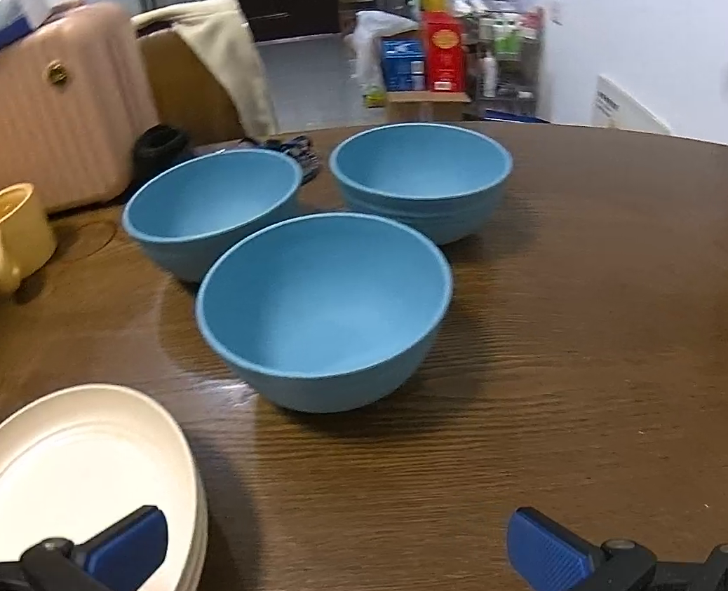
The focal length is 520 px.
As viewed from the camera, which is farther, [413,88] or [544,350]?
[413,88]

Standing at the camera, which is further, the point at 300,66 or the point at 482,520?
the point at 300,66

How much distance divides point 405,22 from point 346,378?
2296 millimetres

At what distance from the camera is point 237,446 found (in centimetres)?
31.1

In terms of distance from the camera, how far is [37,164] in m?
0.52

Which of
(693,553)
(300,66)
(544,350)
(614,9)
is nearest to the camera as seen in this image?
(693,553)

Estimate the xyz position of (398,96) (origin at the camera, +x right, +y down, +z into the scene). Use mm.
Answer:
(133, -770, 1903)

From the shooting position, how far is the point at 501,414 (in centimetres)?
31.8

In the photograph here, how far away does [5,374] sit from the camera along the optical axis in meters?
0.38

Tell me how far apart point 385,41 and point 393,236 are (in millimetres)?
2014

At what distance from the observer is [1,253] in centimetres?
41.9

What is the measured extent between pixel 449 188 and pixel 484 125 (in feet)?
0.77

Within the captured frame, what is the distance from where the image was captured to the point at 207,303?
1.018 ft

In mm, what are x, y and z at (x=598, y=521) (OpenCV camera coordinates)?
(136, 123, 256)

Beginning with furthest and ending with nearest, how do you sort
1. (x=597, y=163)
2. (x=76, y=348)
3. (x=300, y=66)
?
(x=300, y=66)
(x=597, y=163)
(x=76, y=348)

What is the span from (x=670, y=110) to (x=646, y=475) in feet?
3.83

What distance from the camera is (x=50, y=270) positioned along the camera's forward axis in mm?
489

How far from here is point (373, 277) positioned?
36.7 cm

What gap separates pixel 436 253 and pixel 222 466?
0.615 feet

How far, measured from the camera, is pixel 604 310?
0.39 m

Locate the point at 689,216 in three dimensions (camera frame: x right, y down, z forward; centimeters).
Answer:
(36.2, -10.4, 50.0)

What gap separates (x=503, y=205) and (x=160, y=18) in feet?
1.99

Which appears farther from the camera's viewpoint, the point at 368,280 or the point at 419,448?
the point at 368,280
